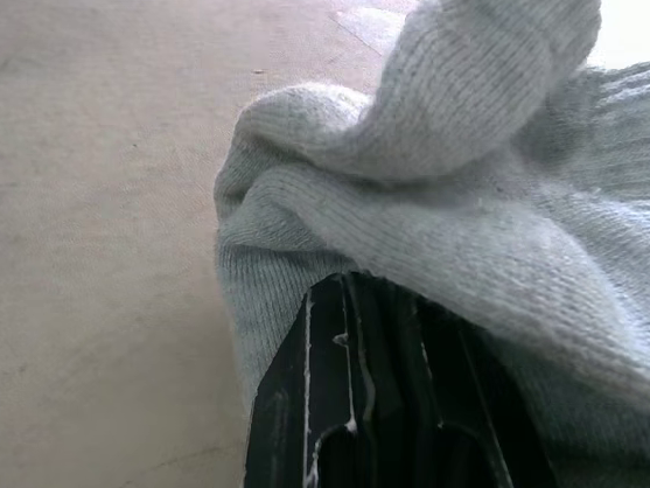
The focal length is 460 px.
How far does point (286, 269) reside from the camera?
0.095 m

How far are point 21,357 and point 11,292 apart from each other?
19mm

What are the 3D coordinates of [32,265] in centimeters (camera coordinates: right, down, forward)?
(-7.6, 0.6, 11.7)

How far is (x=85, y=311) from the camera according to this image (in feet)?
0.361

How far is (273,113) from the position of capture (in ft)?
0.247

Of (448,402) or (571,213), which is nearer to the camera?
(448,402)

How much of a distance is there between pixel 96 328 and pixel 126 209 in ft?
0.127

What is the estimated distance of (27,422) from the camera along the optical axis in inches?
3.68

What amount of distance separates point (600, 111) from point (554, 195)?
0.025m

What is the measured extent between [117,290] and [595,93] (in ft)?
0.385

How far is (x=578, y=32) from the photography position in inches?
2.60

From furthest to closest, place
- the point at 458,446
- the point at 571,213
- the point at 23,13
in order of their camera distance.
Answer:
the point at 23,13
the point at 571,213
the point at 458,446

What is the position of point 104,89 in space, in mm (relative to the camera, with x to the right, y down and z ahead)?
(-82, -57, 168)

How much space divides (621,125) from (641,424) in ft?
0.188

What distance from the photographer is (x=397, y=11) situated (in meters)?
0.215

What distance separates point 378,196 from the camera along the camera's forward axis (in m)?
0.067

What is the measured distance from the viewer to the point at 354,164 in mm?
66

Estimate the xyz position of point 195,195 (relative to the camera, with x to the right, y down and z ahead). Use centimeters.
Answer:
(-3.9, -1.4, 13.7)

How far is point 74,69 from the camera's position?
0.571 ft

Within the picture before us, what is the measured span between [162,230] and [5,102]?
8.8cm

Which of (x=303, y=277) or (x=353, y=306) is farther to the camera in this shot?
(x=303, y=277)

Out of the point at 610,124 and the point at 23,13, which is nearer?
the point at 610,124

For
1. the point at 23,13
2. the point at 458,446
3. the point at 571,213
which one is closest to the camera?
the point at 458,446
